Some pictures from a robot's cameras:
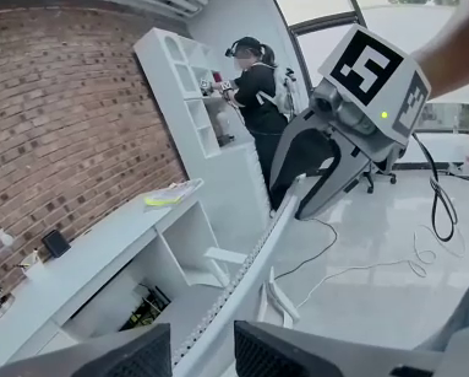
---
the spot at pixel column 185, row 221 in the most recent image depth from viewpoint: 106 cm.
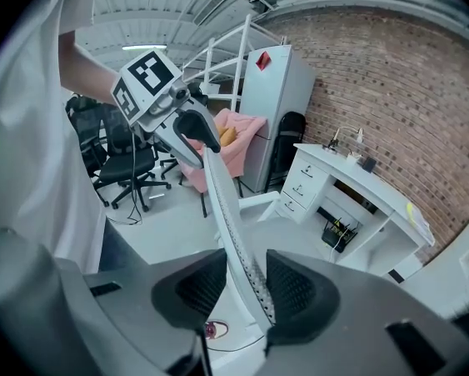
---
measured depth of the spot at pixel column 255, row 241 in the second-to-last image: 154 cm.
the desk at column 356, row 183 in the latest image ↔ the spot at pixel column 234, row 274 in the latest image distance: 91 cm.
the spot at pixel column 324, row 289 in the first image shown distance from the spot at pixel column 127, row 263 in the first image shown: 118 cm.
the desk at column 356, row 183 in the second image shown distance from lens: 58 cm.
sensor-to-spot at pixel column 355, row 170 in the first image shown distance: 17 cm.
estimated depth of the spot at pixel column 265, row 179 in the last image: 142 cm.
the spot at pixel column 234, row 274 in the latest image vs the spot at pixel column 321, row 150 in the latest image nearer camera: The spot at pixel column 234, row 274 in the latest image.
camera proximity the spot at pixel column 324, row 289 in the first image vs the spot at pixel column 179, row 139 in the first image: The spot at pixel column 324, row 289 in the first image.
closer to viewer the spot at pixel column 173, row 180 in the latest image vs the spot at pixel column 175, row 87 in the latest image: The spot at pixel column 175, row 87 in the latest image.
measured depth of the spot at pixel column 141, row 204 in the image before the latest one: 93 cm.
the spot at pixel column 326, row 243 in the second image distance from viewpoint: 99 cm.
